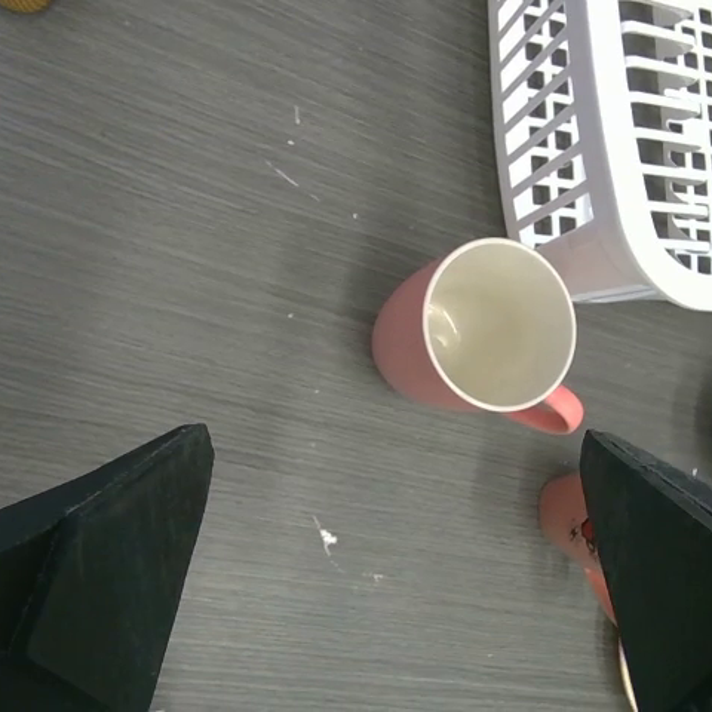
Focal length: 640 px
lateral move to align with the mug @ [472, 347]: Right: 44 mm.
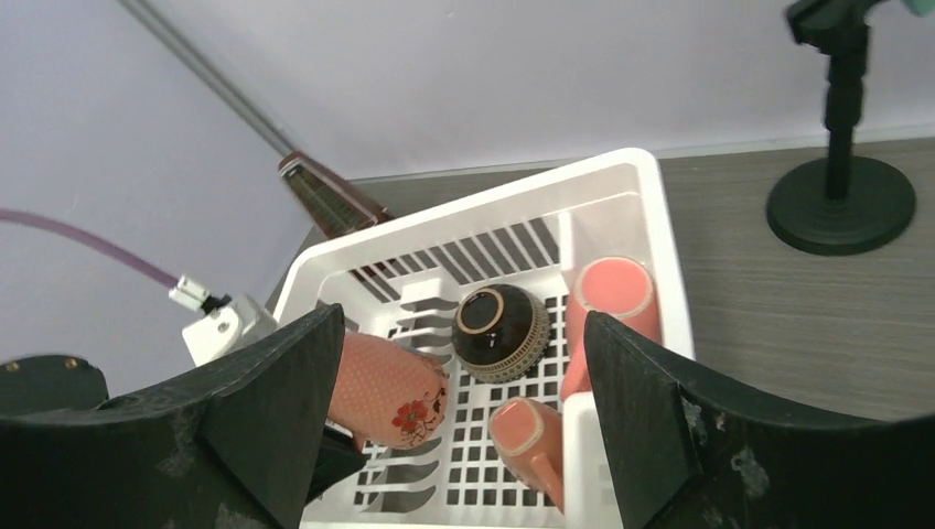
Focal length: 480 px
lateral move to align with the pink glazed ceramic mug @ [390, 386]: Left: 55 mm.
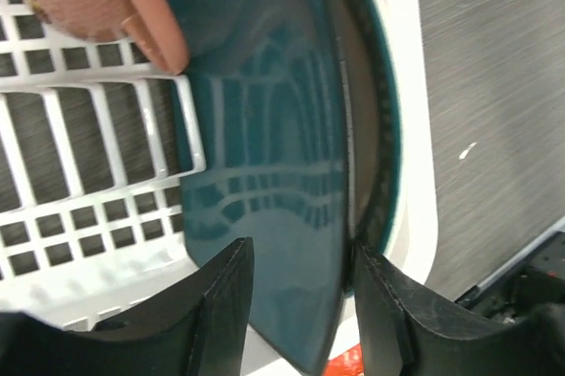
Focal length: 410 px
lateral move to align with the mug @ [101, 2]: Left: 97 mm.
